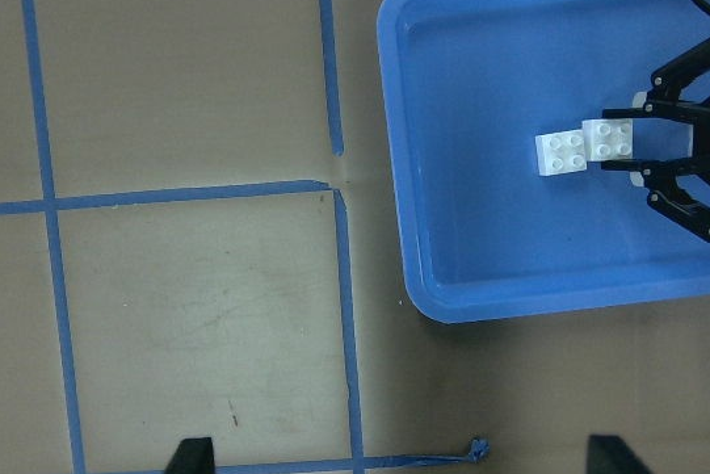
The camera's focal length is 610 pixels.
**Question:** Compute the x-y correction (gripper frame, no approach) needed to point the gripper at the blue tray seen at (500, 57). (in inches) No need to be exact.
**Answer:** Right: 4 inches, up: 6 inches.

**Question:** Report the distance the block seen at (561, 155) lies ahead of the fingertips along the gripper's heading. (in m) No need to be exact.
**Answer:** Roughly 0.33 meters.

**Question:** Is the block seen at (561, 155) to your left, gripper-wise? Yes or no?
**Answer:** No.

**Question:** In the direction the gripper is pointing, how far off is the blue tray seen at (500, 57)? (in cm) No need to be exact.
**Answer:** Roughly 35 centimeters.

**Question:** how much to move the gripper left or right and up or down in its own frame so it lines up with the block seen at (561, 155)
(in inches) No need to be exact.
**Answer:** Right: 6 inches, up: 3 inches.

